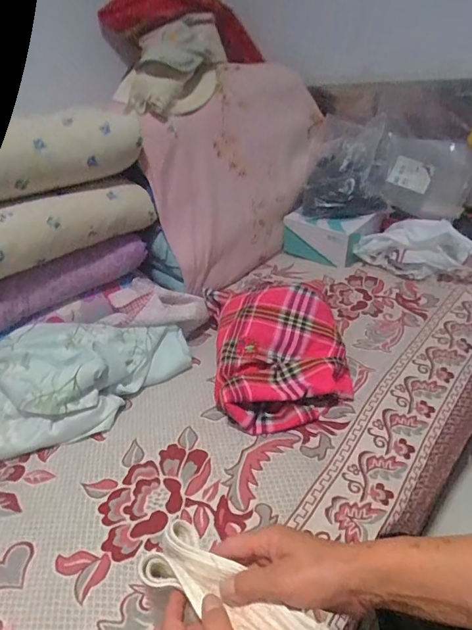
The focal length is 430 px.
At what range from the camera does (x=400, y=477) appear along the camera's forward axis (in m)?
0.70

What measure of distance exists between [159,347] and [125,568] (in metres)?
0.45

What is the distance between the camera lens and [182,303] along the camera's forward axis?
1.08m

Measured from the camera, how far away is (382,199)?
130.1 cm

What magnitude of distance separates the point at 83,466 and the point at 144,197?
625 mm

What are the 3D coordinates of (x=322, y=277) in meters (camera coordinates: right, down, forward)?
(0.250, -0.108, 1.248)

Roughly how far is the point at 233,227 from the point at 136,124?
377mm

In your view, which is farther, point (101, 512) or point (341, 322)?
point (341, 322)

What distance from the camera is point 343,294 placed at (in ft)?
3.68

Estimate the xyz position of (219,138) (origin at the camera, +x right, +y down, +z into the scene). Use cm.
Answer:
(-4.4, -46.5, 113.6)

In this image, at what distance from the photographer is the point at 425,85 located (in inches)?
43.97

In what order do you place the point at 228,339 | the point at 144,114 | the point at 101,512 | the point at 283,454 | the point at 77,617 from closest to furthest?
the point at 77,617 → the point at 101,512 → the point at 283,454 → the point at 228,339 → the point at 144,114

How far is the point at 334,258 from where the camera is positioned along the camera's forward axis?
124.1 centimetres

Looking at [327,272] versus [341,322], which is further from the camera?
[327,272]

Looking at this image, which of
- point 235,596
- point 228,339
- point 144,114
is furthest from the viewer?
point 144,114

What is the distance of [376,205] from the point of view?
131.1cm

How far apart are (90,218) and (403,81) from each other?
88.5 centimetres

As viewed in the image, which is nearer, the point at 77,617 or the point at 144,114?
the point at 77,617

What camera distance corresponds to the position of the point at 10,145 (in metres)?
0.85

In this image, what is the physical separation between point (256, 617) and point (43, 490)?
49.4 centimetres

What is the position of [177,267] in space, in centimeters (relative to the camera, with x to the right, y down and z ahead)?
(-15.4, -12.3, 112.7)

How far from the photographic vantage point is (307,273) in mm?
1264

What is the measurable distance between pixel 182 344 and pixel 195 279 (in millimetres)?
226
